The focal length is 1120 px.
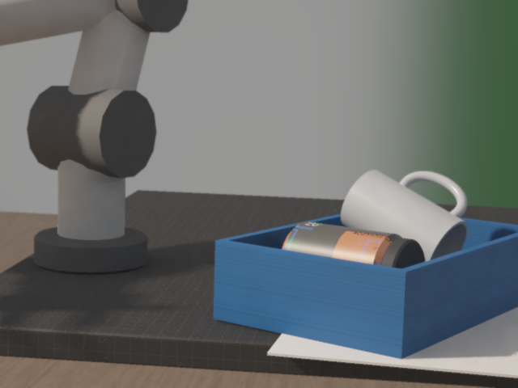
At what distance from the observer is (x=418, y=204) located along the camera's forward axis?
1098mm

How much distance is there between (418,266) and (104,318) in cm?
30.2

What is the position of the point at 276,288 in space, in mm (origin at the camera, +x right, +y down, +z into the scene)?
(16, 85, 1012)

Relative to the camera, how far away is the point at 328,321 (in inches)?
38.71

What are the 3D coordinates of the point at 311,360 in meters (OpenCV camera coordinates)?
(0.046, 0.146, 0.986)

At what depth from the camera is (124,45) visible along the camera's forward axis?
4.133ft

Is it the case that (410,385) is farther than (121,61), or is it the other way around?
(410,385)

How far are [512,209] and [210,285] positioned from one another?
2.545ft

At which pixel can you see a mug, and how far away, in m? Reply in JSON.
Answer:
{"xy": [407, 212], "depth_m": 1.093}

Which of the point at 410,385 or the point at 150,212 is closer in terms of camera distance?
the point at 150,212

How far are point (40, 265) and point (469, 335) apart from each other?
19.57 inches

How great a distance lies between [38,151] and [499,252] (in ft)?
1.723

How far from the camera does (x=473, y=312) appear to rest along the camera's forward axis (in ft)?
3.459

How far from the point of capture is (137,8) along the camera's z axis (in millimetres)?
1243

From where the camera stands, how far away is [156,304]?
1.117 m

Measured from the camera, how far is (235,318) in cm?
104.3

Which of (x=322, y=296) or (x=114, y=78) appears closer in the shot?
(x=322, y=296)

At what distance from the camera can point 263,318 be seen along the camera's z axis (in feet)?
3.361
